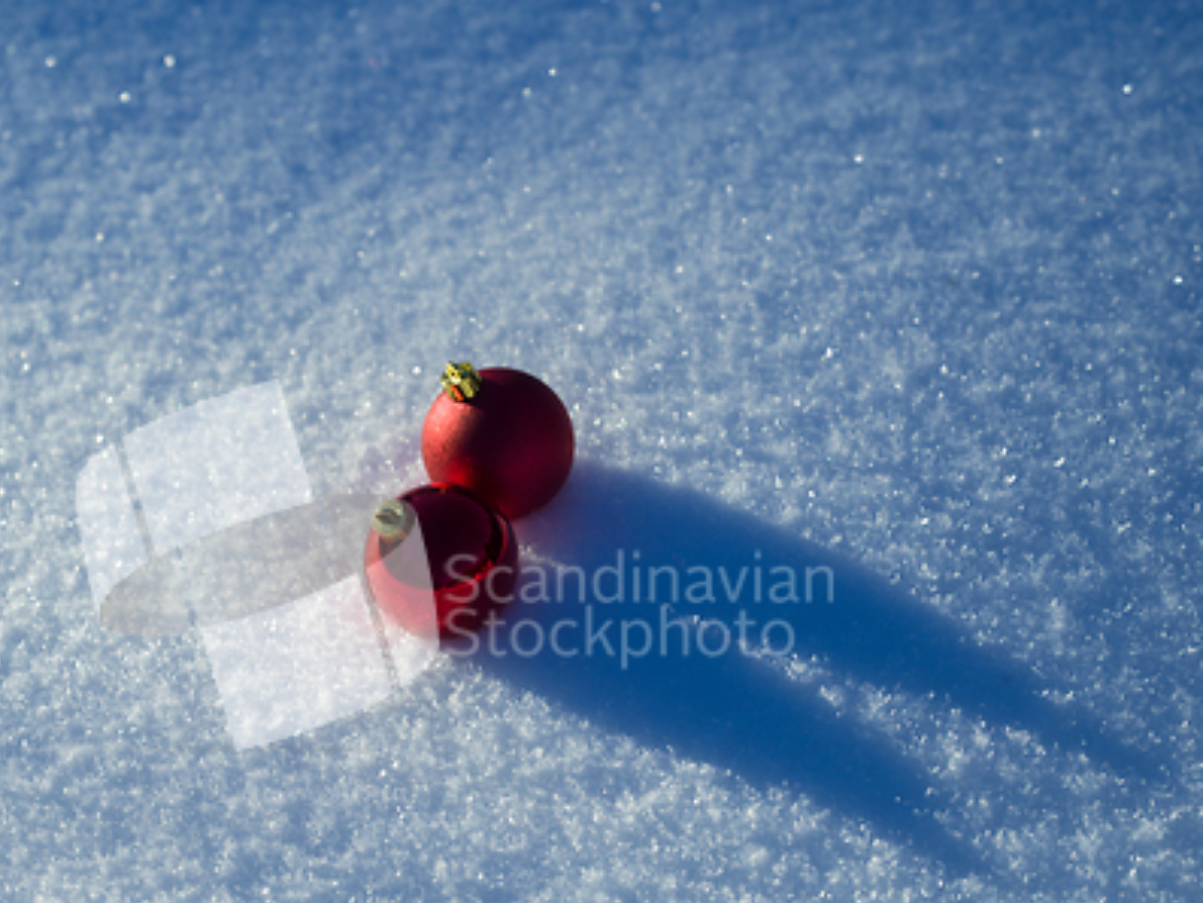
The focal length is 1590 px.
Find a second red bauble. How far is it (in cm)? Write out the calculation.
Pixel: (498, 437)
Edges: (440, 395), (562, 483)
Apparent size = √((562 - 440)² + (483 - 395)²) = 150 px
Real size ≈ 5.9 cm
Depth = focal length × real size / apparent size = 1590 × 5.9 / 150 = 62.5 cm
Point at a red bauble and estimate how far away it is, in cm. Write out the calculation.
Pixel: (443, 562)
Edges: (374, 519), (507, 601)
Apparent size = √((507 - 374)² + (601 - 519)²) = 156 px
Real size ≈ 6.0 cm
Depth = focal length × real size / apparent size = 1590 × 6.0 / 156 = 61.2 cm
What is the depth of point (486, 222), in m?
0.761
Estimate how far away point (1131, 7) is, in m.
0.790
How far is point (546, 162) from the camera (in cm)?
77.7
